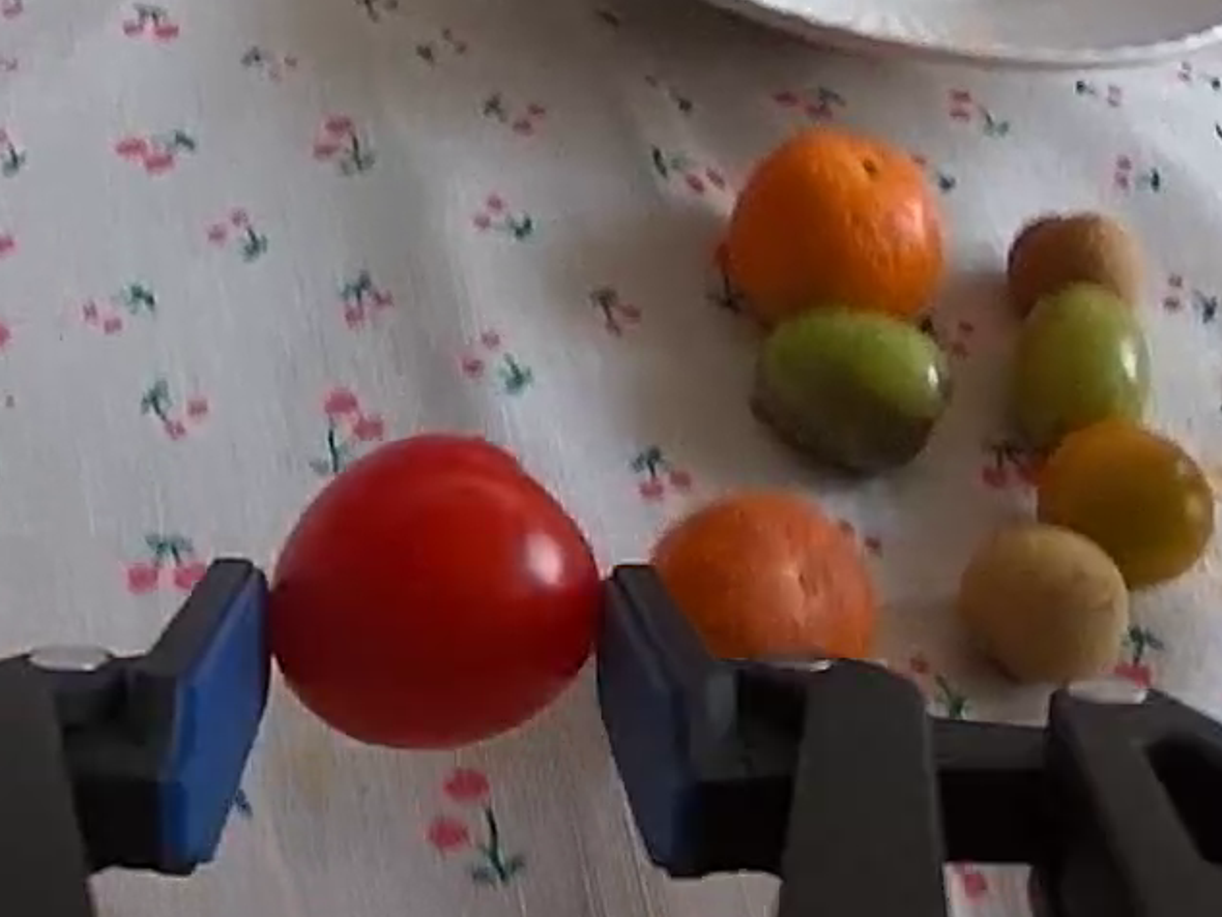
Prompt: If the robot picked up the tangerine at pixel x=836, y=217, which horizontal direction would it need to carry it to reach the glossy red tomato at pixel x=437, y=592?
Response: Left.

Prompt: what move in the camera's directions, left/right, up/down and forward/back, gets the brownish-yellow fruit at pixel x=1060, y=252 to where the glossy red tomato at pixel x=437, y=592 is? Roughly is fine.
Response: Left: 13 centimetres, down: 3 centimetres and back: 13 centimetres.

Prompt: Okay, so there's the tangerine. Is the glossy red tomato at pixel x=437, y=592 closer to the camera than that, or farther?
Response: Closer.

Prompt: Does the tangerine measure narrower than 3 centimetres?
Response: No.

